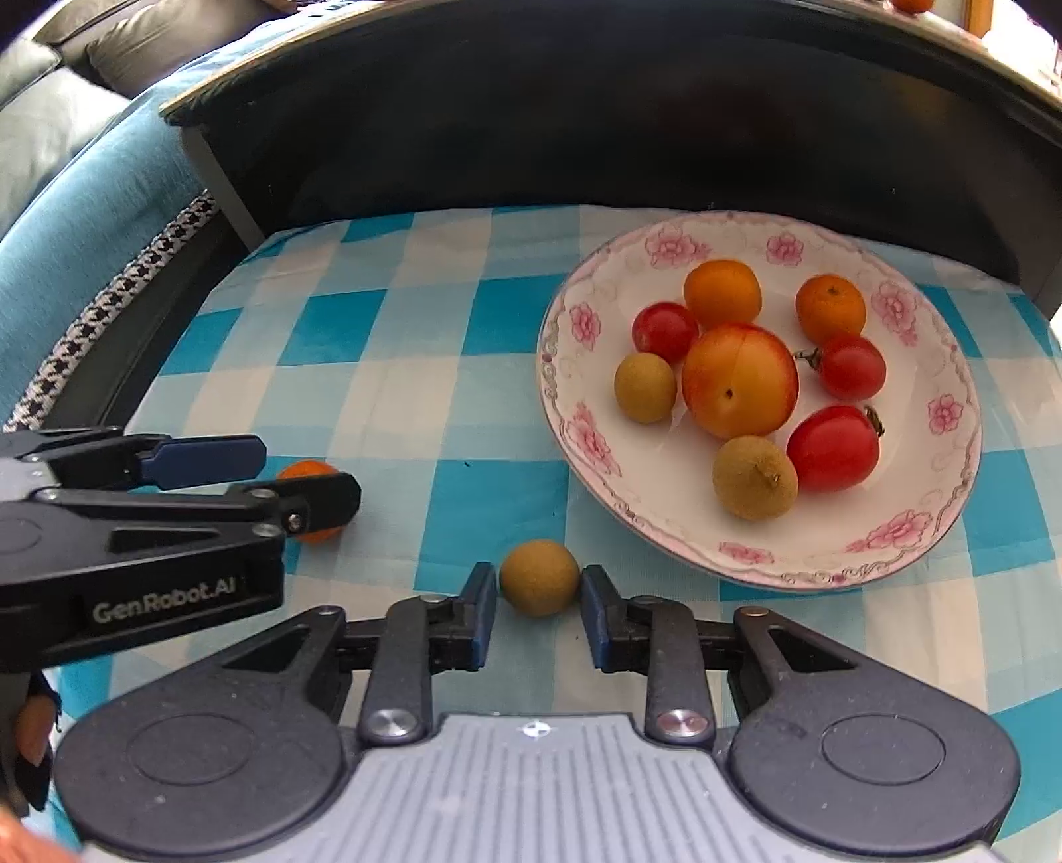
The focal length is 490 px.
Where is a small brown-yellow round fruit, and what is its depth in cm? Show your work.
Position in the image: (537, 577)
Edge pixels: (511, 549), (568, 606)
Span in the image = √((568 − 511)² + (606 − 549)²) = 81 px
Real span ≈ 2.5 cm
Depth = focal length × real span / span in the image = 490 × 2.5 / 81 = 15.1 cm
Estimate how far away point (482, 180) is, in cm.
26.7
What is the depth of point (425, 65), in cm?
19.6
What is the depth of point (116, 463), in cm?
12.5
